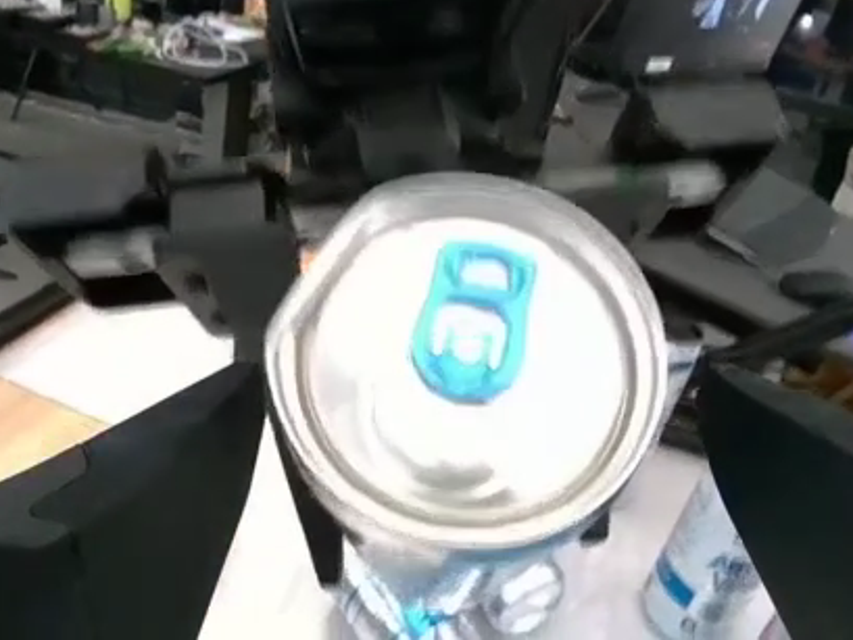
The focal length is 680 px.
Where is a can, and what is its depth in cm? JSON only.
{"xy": [472, 413], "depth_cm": 9.3}
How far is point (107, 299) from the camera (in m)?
0.171
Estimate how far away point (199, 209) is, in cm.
15.4
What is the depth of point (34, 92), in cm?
358.7
